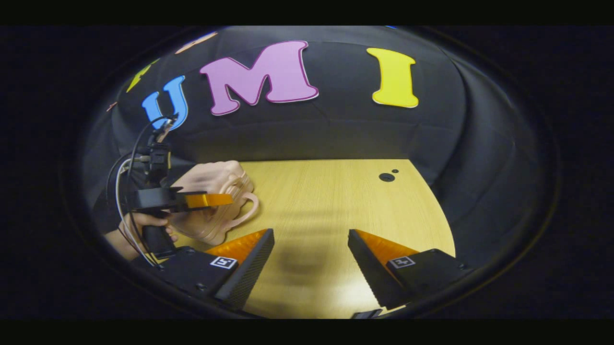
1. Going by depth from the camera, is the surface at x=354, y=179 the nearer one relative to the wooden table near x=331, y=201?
No.
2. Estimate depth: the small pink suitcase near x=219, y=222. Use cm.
Roughly 31.7 centimeters.
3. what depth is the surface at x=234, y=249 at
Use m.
Roughly 0.096 meters.
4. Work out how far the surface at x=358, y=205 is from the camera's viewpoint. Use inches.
Roughly 15.6 inches.
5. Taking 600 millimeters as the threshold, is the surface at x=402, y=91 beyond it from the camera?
No.
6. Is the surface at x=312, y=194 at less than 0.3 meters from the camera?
No.
